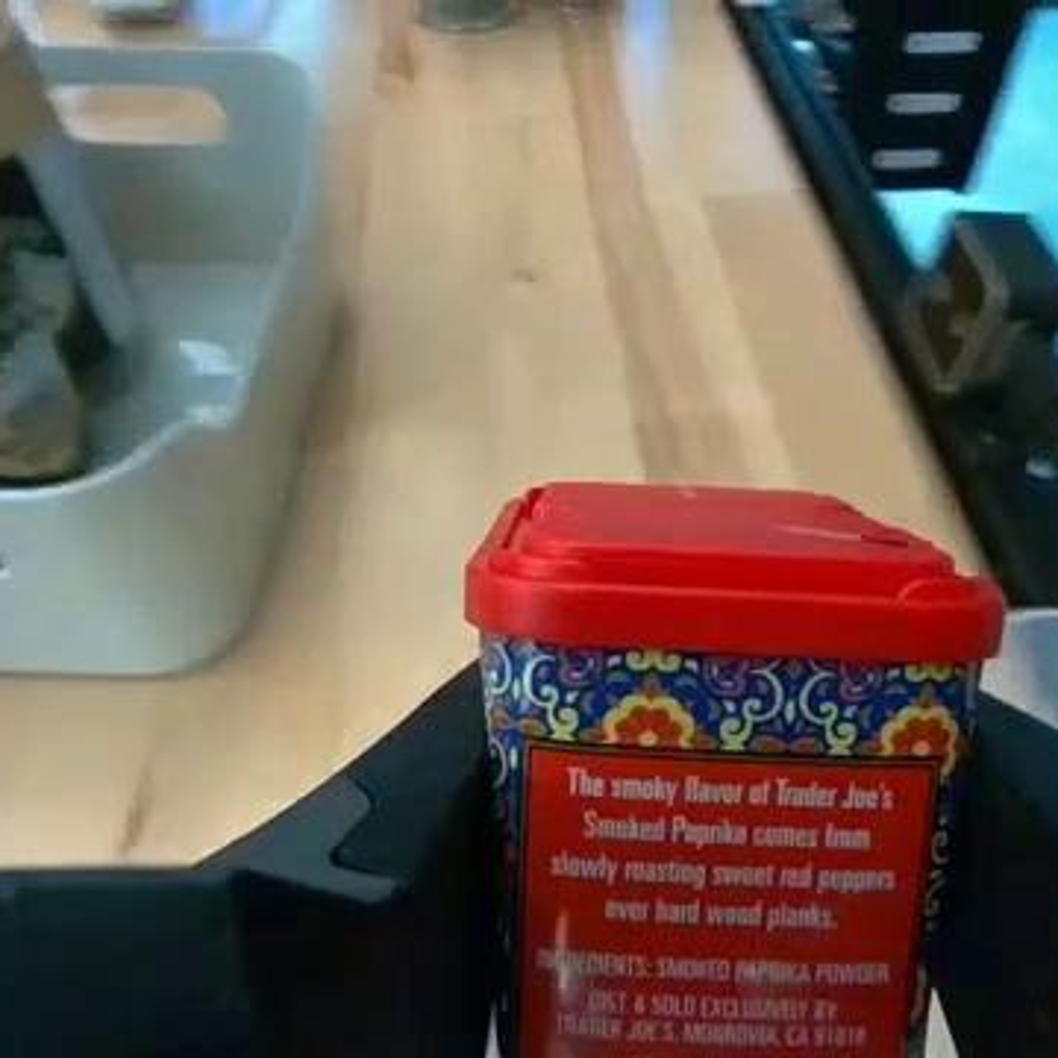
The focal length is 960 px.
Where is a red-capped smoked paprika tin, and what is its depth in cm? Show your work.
Location: (739, 636)
Edges: (495, 771), (956, 771)
Apparent size = 956 − 495 = 461 px
Physical size ≈ 3.6 cm
Depth = focal length × physical size ÷ apparent size = 960 × 3.6 ÷ 461 = 7.5 cm
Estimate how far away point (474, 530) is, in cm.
28.9
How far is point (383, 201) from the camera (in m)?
0.406
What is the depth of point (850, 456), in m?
0.313
